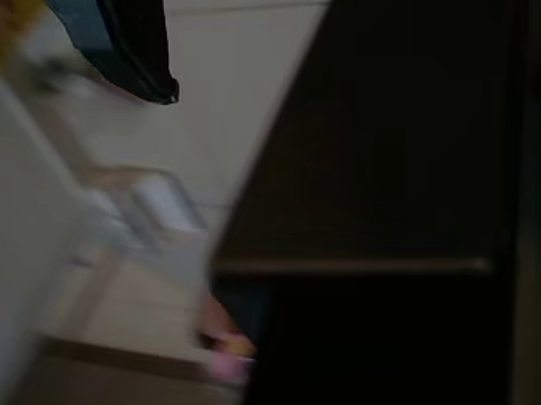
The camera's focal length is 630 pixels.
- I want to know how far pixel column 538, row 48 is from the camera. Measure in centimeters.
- 10.7 centimeters
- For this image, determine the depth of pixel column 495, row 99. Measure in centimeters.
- 9.4 centimeters
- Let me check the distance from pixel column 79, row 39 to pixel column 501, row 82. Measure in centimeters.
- 6.1 centimeters
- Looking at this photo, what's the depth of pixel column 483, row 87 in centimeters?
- 9.7 centimeters
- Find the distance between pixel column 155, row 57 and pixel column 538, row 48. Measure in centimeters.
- 6.4 centimeters
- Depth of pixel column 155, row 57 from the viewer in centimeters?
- 9.6 centimeters
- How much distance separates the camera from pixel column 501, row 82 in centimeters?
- 9.6 centimeters
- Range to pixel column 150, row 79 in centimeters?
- 9.7 centimeters
